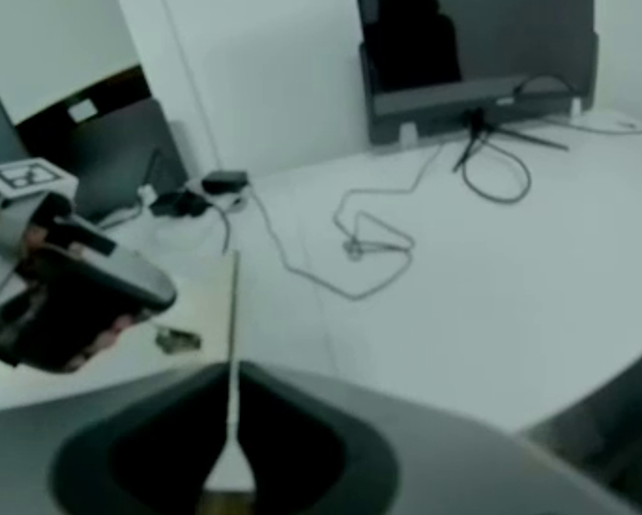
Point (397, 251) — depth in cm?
39.7

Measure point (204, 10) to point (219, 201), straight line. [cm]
43.8

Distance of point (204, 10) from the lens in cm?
44.3

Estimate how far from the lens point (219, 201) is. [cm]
55.2

